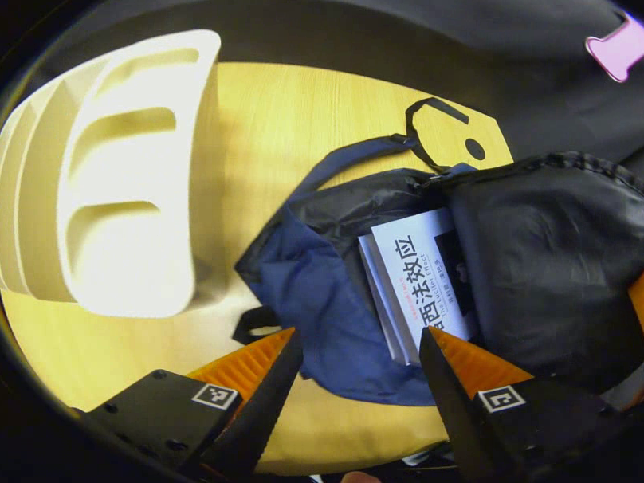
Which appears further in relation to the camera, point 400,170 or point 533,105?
point 533,105

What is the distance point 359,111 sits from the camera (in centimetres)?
35.1

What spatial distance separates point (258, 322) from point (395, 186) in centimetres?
20.9

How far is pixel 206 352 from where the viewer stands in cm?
23.5

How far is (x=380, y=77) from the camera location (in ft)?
1.21

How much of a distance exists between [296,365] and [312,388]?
0.465ft

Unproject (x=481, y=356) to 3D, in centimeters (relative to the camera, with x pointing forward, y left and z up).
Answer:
(9.5, -7.6, -6.8)

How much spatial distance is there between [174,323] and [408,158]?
1.267 feet

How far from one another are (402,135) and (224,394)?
378 mm

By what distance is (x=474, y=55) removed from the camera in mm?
243

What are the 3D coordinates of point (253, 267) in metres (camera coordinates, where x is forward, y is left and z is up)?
(0.251, 0.071, -0.030)

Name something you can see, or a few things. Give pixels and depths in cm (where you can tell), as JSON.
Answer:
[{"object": "blue schoolbag", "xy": [317, 316], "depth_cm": 24.2}, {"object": "cream bookshelf", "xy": [118, 196]}, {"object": "wooden table", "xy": [300, 120], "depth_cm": 32.4}]

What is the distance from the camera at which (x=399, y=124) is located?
36.3 centimetres

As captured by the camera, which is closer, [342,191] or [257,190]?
[342,191]

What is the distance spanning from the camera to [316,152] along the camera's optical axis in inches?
12.52

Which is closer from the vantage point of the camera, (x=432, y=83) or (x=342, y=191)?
(x=342, y=191)

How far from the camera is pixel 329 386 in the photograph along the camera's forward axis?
8.86 inches

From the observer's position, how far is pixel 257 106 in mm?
313
